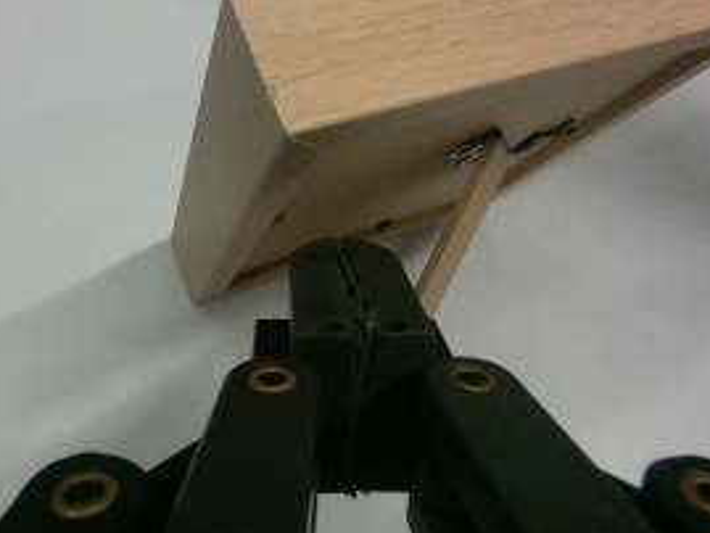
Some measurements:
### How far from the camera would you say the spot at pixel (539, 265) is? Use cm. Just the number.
22.2

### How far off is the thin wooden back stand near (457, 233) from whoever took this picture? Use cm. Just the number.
14.9

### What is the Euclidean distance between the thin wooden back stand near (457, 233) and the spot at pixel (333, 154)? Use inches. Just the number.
2.0

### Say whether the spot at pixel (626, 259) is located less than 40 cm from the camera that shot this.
yep

